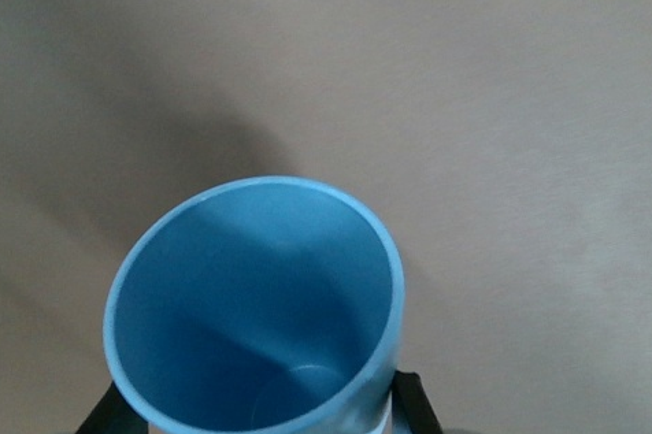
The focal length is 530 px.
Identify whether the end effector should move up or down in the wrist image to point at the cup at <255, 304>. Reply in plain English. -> Shift up.
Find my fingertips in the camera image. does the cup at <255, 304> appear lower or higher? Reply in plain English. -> The cup at <255, 304> is higher in the camera image.
